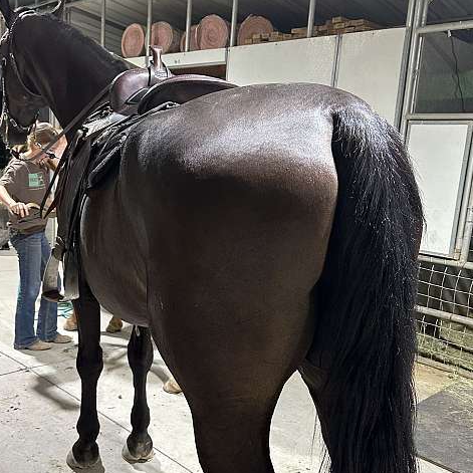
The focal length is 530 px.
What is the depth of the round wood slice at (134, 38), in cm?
632.4
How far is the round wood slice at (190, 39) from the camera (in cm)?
577.7
